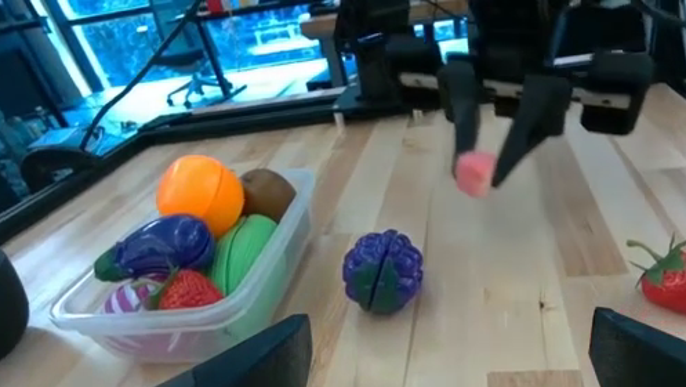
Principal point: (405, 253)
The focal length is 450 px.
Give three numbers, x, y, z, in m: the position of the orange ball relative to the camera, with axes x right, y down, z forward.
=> (-0.129, -0.042, 0.279)
